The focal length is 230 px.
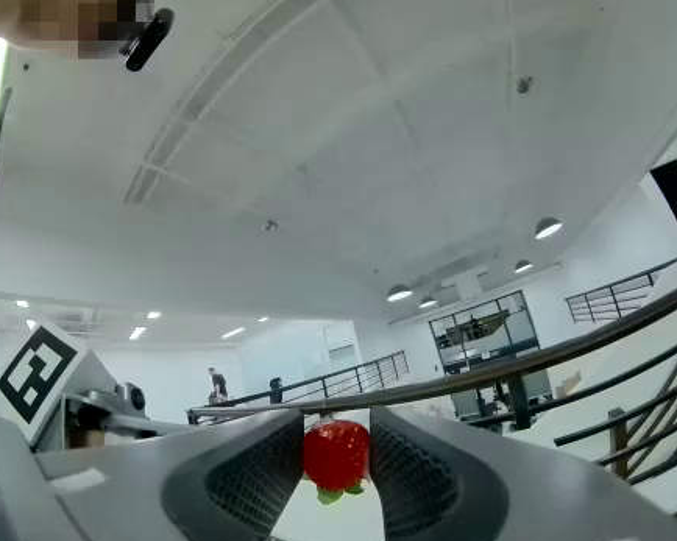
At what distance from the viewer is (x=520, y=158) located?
3.448 m

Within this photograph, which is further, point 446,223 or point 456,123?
point 446,223

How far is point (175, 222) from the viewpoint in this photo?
2899mm

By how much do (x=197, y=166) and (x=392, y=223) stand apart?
3479 mm

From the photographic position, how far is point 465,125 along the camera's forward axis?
9.653 feet

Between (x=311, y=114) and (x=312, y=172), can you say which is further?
(x=312, y=172)

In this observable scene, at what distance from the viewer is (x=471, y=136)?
3113 millimetres

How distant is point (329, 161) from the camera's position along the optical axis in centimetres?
313.3

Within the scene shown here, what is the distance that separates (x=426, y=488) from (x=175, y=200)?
12.149 ft

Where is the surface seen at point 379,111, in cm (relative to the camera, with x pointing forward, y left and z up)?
(263.1, -49.8, 195.1)

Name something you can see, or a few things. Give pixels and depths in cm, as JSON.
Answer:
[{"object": "red strawberry", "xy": [336, 454], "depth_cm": 9.3}]

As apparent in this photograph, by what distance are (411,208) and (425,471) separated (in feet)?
15.317

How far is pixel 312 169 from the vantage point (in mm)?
3186

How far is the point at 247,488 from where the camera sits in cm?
6.2

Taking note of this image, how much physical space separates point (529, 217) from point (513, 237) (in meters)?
0.803

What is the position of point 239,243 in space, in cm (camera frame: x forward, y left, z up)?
(358.6, 155.6, 43.7)

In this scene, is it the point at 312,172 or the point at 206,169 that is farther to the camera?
the point at 312,172

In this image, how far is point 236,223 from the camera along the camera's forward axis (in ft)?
11.764
